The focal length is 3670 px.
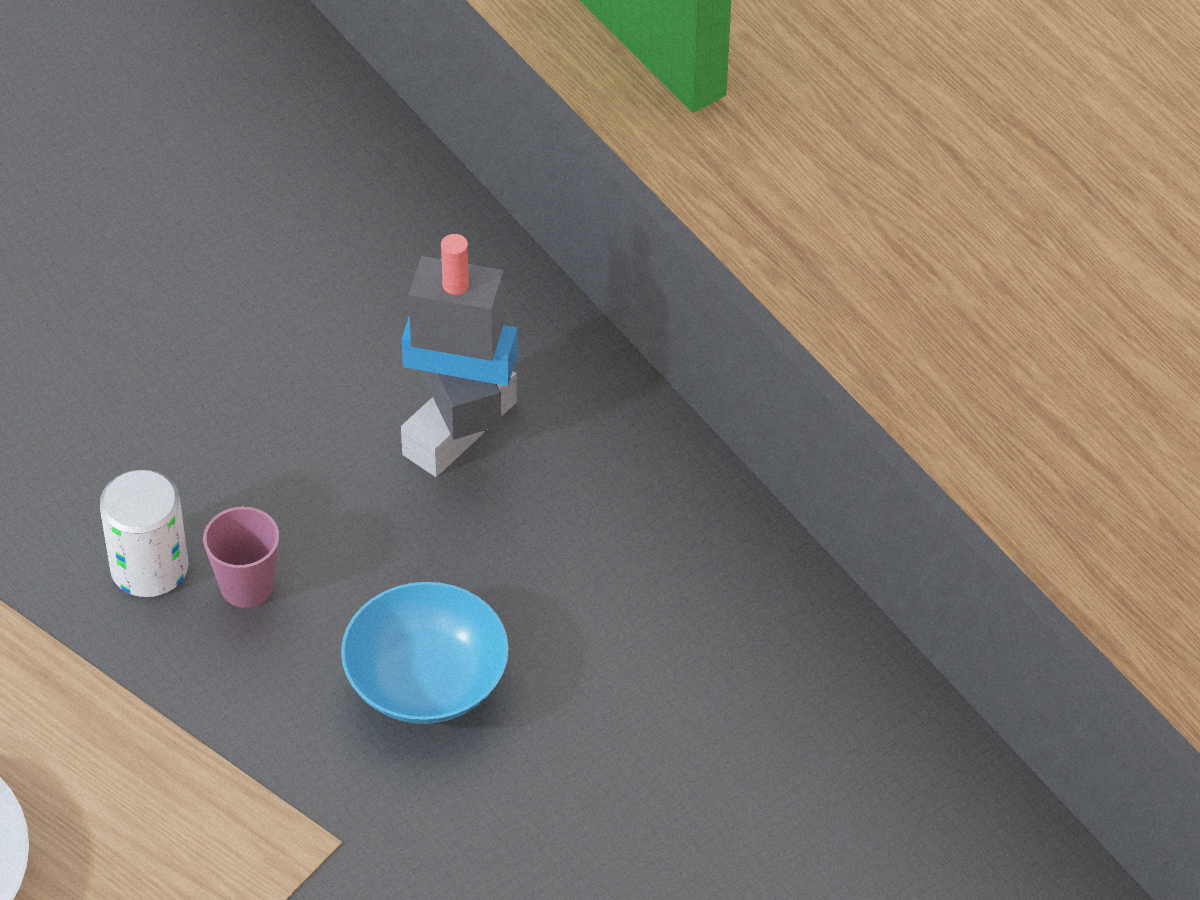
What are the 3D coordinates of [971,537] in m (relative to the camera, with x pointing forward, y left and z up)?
(3.255, -0.330, -0.078)

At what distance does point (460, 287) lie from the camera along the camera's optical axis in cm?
341.5

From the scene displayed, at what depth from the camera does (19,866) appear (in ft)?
10.638

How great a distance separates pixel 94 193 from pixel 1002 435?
1397mm

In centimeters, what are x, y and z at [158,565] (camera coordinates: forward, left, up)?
(343.1, 41.3, -10.8)

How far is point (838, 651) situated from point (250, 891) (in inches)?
23.52

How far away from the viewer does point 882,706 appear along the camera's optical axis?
3.401 meters

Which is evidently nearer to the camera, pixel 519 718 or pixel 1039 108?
pixel 519 718

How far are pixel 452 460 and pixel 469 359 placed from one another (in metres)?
0.129

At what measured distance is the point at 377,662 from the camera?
341.6 cm

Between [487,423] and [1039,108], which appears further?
[1039,108]

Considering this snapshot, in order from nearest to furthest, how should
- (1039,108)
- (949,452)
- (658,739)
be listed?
(658,739) → (949,452) → (1039,108)

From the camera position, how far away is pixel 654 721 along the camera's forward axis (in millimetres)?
3389

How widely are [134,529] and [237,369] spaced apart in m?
0.307

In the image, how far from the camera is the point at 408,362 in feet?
11.520

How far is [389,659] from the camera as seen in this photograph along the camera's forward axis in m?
3.423

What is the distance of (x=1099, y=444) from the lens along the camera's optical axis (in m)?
4.680
